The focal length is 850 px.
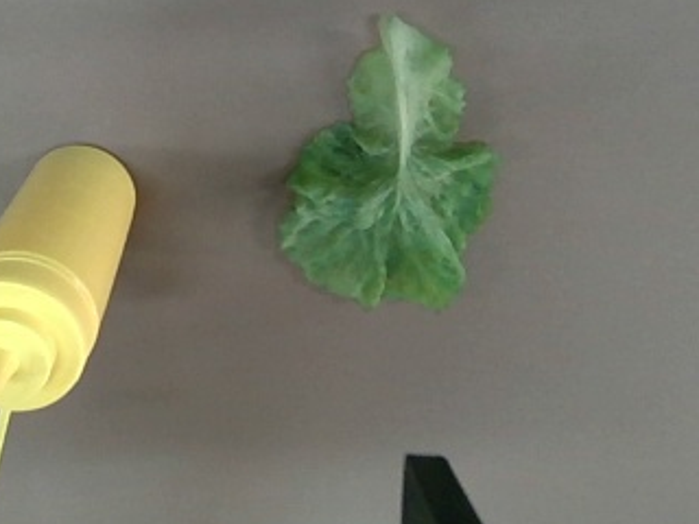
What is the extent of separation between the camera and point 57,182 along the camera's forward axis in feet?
1.33

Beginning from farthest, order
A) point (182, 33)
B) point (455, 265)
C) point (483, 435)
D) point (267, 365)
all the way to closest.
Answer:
point (483, 435) → point (267, 365) → point (455, 265) → point (182, 33)

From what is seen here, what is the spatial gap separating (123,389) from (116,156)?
0.16 m

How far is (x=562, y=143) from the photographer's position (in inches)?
19.43

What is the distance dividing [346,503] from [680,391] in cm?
22.4

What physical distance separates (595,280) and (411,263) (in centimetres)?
11.6

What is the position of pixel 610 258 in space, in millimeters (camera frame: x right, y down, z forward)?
(152, -4, 530)

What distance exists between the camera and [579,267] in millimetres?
530

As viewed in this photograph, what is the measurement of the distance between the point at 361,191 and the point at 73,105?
0.17 metres

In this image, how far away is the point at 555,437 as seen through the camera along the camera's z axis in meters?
0.58

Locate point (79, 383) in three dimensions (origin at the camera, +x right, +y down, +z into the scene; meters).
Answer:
(-0.171, 0.077, 0.527)

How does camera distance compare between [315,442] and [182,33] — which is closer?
[182,33]

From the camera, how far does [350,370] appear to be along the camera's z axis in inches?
21.42

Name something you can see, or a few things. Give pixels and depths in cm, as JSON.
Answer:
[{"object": "bottle", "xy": [40, 274], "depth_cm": 33.0}, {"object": "leaf", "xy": [389, 186], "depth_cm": 47.1}]

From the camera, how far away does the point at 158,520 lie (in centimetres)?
58.0

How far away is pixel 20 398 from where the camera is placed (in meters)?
0.33

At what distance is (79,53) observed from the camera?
0.44 m

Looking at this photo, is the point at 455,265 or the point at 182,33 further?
the point at 455,265
